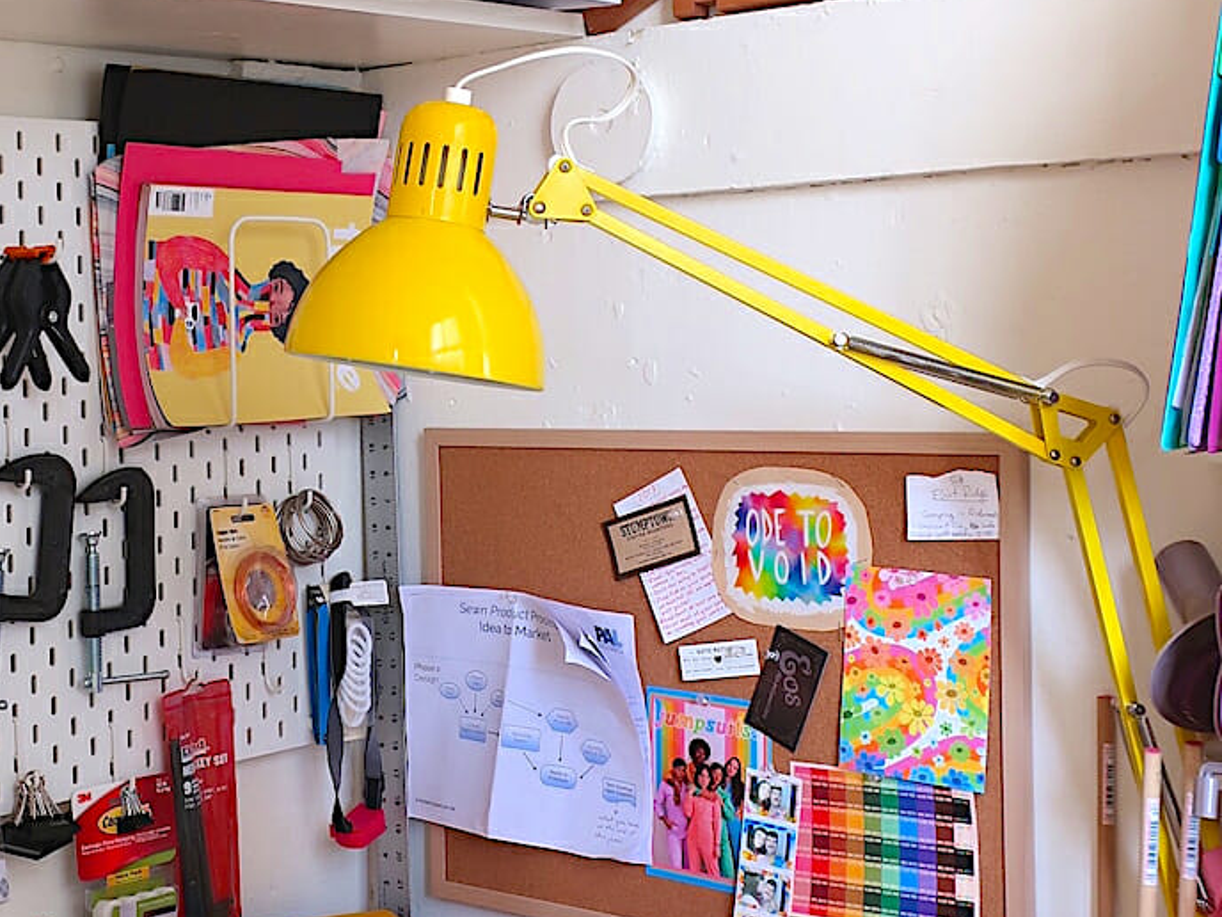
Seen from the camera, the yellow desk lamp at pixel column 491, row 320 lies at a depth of 1.63 m.
